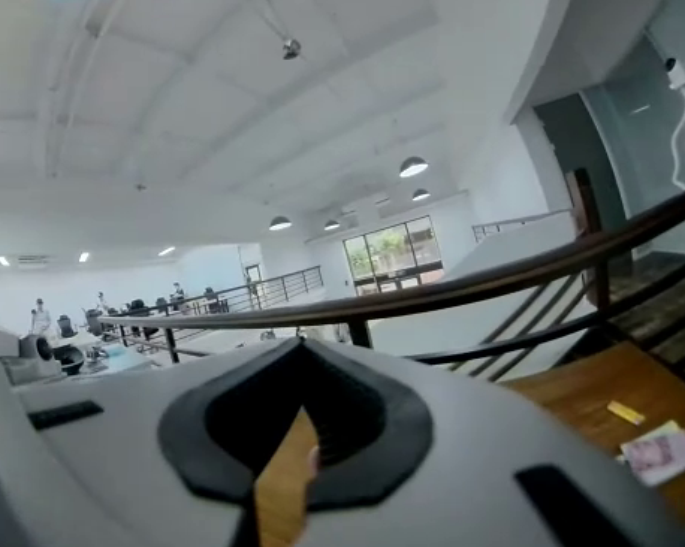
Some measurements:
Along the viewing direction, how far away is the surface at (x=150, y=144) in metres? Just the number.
2.4
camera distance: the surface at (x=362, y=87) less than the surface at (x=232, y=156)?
yes
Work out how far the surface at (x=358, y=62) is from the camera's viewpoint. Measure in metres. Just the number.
2.3
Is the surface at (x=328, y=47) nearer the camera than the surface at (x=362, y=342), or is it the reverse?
surface at (x=362, y=342)
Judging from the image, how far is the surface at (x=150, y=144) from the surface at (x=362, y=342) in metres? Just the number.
4.1
